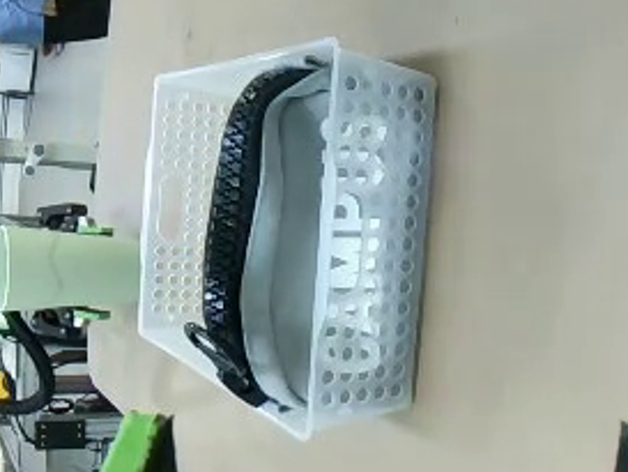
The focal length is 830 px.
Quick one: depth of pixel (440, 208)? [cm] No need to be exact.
Approximately 46 centimeters

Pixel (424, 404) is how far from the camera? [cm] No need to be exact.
Approximately 47 centimeters

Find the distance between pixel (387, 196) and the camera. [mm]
Approximately 456 millimeters

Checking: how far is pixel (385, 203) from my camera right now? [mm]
Approximately 456 millimeters

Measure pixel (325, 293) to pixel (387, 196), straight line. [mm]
Approximately 68 millimeters

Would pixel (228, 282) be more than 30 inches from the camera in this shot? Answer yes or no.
No

